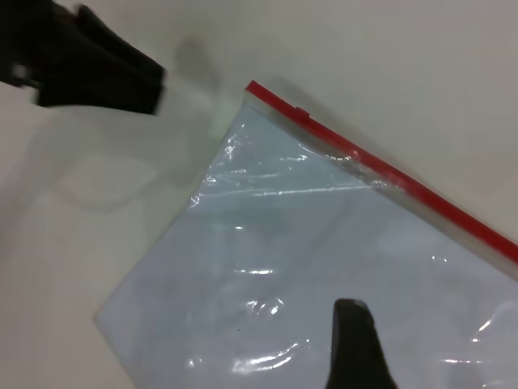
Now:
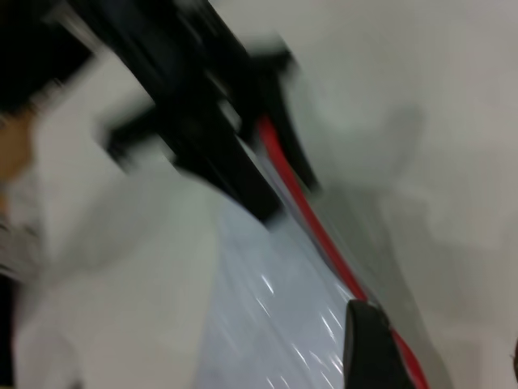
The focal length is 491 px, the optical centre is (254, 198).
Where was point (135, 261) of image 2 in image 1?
[26, 311]
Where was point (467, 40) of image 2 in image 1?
out of view
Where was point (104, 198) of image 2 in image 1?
out of view
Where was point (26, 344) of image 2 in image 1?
out of view
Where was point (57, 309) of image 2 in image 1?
out of view
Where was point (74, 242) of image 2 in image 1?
out of view
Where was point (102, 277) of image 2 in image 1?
out of view
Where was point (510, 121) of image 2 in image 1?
[378, 42]
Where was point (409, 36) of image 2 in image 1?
out of view
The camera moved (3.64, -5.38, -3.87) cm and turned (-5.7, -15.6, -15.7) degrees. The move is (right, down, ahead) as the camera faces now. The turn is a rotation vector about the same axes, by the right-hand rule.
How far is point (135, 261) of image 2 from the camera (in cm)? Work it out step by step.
In image 1: (26, 311)
Lens distortion: small
Corrected for the turn = (26, 311) rotated by (5.7, 15.6, 15.7) degrees = (161, 211)
Shift in y = 211 - 261 = -50 px
Pixels from centre = 211 - 198 = 13 px
Depth = (focal length · move down - pixels from centre · move ahead) / shift = (491 · (-5.38) - 13 · (-3.87)) / (-50) = (-2641.58 - (-50.31)) / (-50) = -2591.27 / (-50) = 51.8 cm
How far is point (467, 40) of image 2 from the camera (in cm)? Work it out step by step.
In image 1: out of view, so can't triangulate
Depth by eye ≈ 40.5 cm
